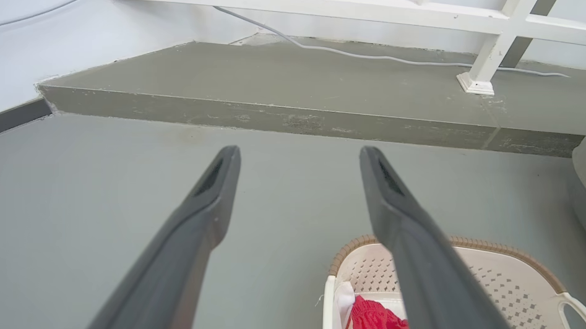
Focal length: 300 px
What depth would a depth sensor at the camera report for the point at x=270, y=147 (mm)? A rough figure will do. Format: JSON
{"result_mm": 669}

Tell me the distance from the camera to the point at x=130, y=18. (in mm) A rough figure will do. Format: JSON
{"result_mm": 663}

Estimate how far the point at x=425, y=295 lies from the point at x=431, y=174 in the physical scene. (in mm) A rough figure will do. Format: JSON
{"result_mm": 642}

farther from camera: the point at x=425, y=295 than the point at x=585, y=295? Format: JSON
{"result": false}

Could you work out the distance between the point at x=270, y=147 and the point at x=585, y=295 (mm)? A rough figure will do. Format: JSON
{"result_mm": 613}

